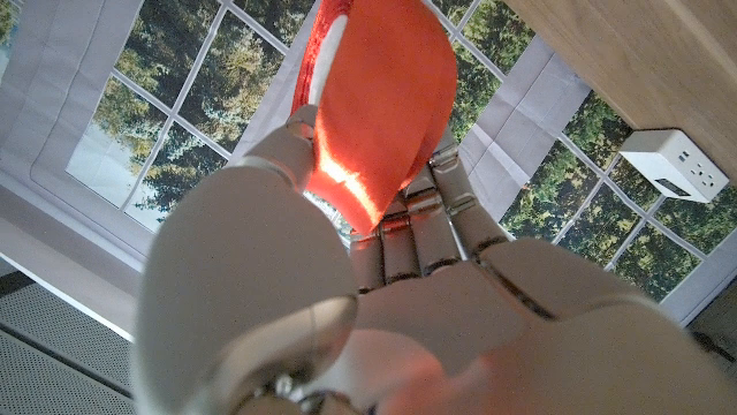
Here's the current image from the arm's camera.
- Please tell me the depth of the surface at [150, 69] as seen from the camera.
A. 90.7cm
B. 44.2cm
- B
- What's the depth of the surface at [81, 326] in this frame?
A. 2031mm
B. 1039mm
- B
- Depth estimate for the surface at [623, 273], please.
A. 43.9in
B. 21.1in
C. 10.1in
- B
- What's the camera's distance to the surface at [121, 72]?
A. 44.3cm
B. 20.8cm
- A
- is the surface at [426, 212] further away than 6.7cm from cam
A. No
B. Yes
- B
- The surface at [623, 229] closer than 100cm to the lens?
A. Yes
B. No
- A
